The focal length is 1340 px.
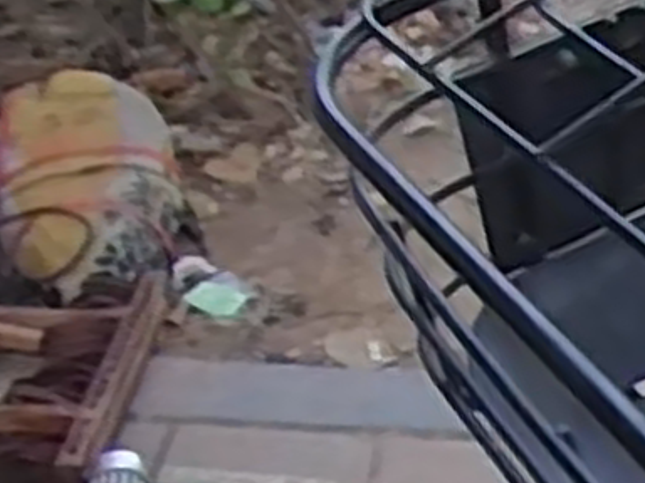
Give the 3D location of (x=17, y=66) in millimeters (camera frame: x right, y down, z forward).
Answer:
(-379, -219, 1694)

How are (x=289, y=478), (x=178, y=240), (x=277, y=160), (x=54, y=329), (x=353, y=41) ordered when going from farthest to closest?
(x=277, y=160)
(x=178, y=240)
(x=54, y=329)
(x=289, y=478)
(x=353, y=41)

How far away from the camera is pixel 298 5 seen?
5.784 ft

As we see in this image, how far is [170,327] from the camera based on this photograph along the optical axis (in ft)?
4.594

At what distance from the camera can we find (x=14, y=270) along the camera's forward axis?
144.5 centimetres

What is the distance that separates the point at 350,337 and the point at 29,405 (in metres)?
0.359

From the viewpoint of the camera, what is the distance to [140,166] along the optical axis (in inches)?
58.36

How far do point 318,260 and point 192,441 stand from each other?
0.342 meters

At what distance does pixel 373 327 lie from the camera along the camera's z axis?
4.665 feet

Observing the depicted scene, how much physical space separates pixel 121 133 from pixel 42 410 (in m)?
0.395

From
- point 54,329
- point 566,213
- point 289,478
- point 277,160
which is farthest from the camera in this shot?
point 277,160

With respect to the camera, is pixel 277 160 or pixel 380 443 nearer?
pixel 380 443

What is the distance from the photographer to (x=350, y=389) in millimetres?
1294

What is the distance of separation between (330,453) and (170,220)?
1.241 feet

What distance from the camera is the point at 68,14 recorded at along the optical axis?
1827 millimetres

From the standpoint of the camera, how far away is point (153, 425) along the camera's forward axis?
1271 millimetres

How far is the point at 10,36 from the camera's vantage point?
5.439 feet

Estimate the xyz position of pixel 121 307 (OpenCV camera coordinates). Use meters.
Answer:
(-0.198, 0.066, 1.336)

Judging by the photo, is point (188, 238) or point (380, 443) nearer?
point (380, 443)

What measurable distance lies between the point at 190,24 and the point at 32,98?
328 mm

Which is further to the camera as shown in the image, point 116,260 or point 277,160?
point 277,160

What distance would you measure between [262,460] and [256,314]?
23.9 cm

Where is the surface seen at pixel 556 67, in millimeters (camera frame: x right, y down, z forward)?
(80, -59, 453)
